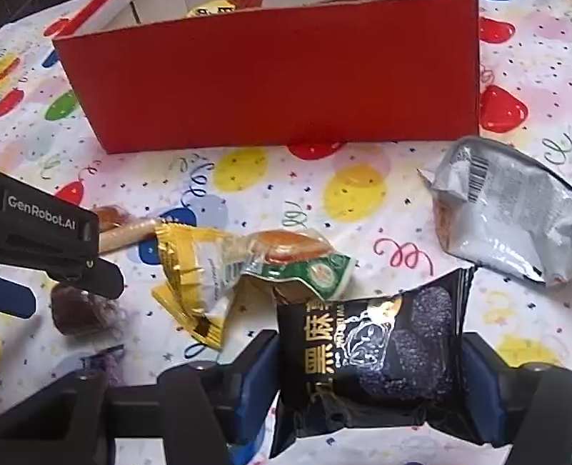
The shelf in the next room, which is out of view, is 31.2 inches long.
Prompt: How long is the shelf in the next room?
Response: 31.2 inches

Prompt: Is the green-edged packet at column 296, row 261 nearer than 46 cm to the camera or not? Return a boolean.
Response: true

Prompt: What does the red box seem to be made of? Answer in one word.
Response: Cardboard

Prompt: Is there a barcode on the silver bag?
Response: Yes, there is.

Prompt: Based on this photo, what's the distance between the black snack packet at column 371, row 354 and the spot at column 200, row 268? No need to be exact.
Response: 15 cm

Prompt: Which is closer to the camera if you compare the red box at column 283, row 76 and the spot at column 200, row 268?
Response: the spot at column 200, row 268

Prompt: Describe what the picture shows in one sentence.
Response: A gripper holds a black snack packet over a balloon-print tablecloth, with other wrapped snacks scattered around and a red box behind them.

